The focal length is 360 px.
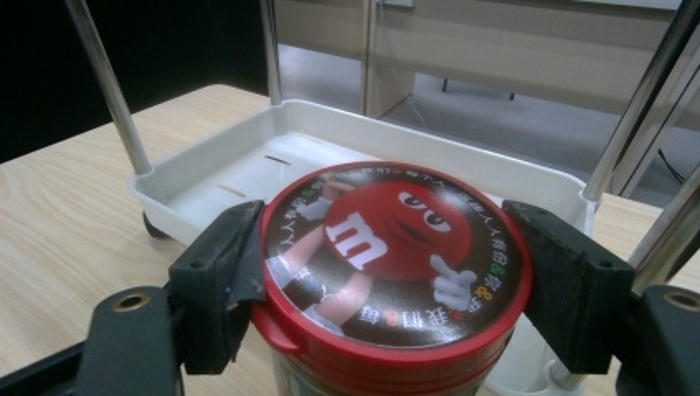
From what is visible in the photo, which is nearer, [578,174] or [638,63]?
[638,63]

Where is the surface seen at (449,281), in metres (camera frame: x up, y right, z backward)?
(-0.017, 0.021, -0.075)

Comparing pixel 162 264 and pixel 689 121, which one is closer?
pixel 162 264

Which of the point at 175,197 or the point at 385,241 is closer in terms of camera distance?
the point at 385,241

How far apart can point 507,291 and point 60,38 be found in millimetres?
1156

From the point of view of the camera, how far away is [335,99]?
2.189 metres

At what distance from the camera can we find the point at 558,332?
0.075 metres

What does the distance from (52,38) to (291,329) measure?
1.126 metres

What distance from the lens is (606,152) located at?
0.817 ft

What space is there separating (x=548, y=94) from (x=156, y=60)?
1.538m

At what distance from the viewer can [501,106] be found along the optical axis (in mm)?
2172

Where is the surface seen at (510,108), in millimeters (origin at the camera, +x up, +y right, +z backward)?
(545, 978, -2160)

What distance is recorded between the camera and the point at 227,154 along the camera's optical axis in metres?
0.357

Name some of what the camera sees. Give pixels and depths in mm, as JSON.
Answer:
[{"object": "red-lidded candy jar", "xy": [395, 263], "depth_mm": 77}]

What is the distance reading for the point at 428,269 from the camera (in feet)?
0.250

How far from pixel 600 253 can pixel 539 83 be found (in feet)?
5.667

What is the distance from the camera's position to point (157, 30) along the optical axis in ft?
3.686

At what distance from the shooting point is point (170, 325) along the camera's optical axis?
0.057m
